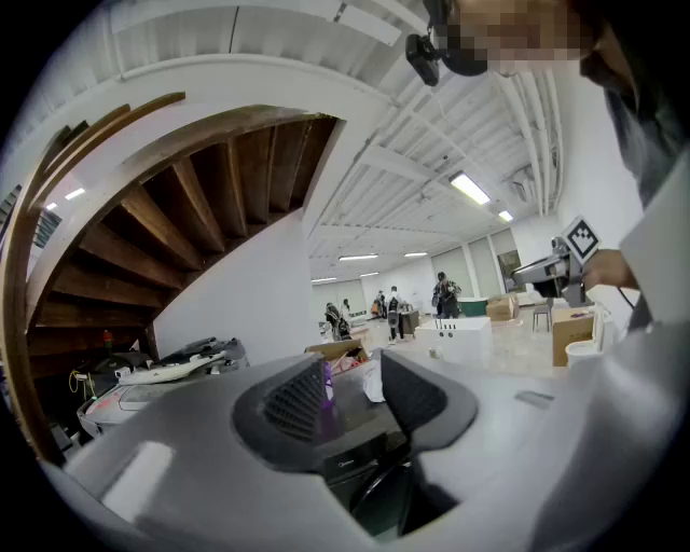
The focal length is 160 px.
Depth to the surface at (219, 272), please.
about 136.9 cm
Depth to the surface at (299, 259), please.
about 180.9 cm
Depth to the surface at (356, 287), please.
about 601.7 cm
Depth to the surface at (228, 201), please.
about 93.8 cm
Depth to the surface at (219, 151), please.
about 56.8 cm
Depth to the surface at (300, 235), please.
about 187.2 cm
